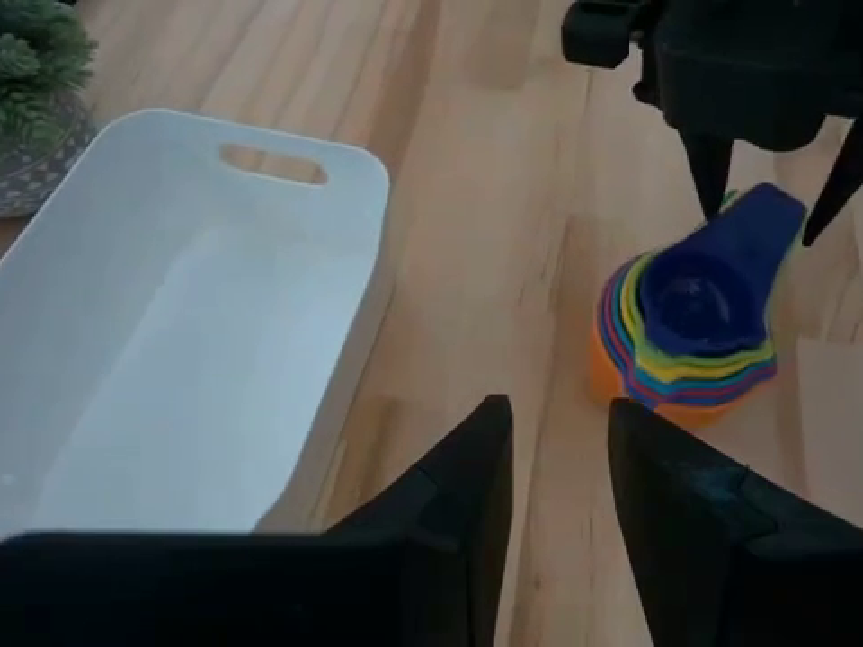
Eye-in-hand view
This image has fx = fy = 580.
Input: teleop check: sideways distance from claw to the measuring cups? [cm] A rough figure will do.
Output: right 7cm
Input: Project the fingertip-to-measuring cups vector onto the approach axis: how long is it? [cm] A rough figure will do.
Output: 15cm
